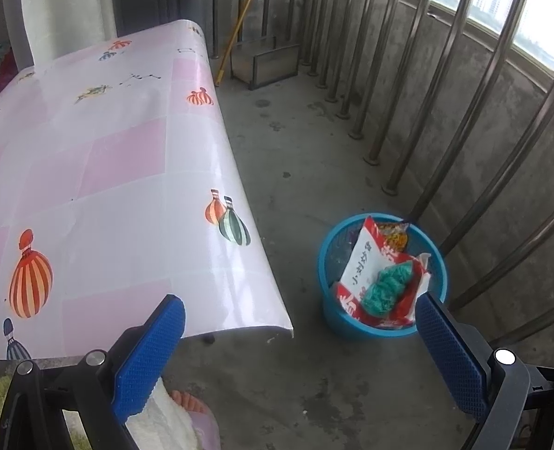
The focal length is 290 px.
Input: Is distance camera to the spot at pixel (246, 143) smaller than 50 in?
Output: Yes.
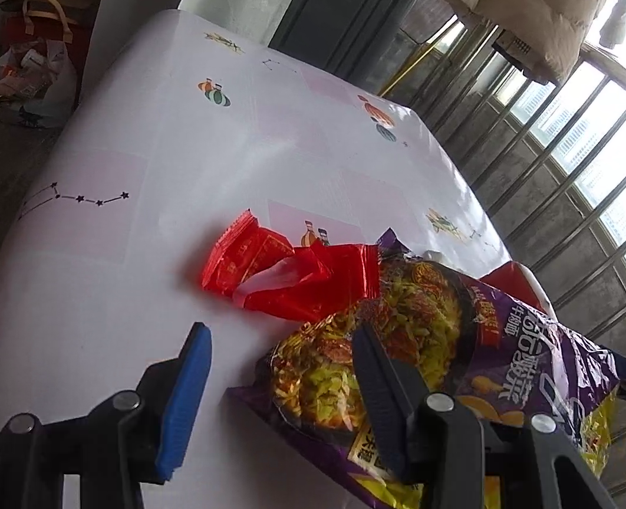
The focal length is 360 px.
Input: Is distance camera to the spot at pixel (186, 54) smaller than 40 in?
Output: Yes.
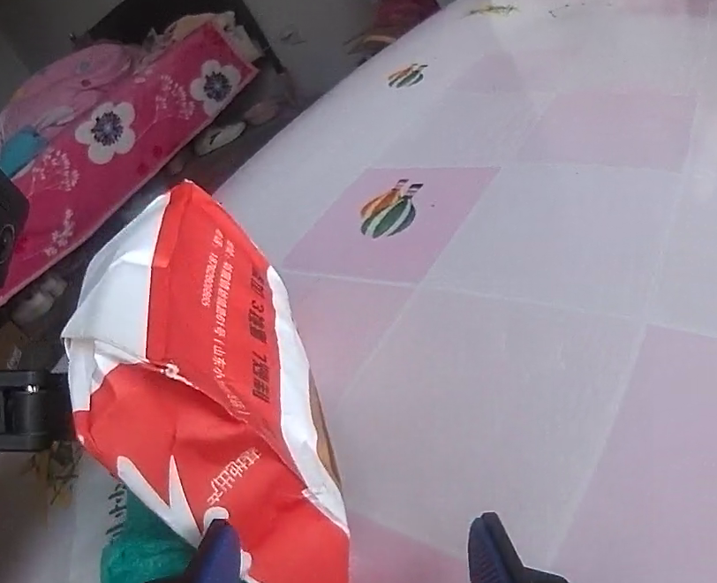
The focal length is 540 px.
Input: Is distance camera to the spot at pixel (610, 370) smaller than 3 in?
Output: No.
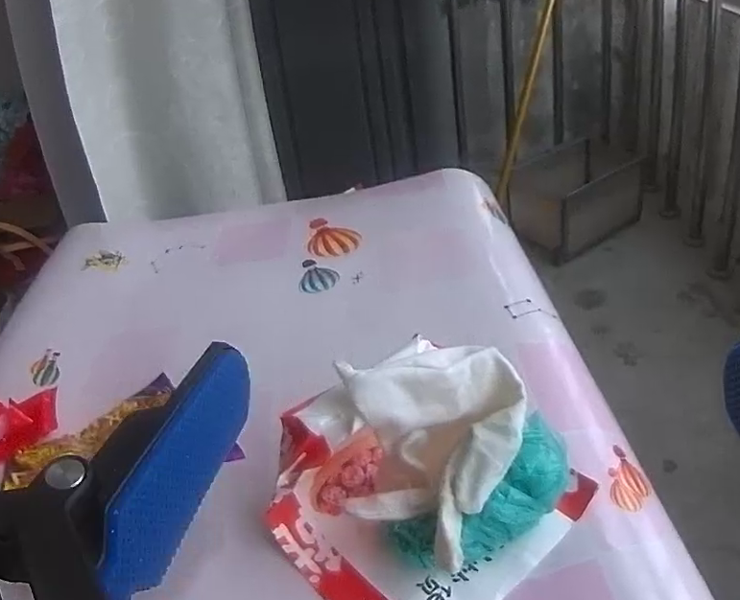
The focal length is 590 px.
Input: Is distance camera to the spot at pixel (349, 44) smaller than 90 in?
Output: Yes.
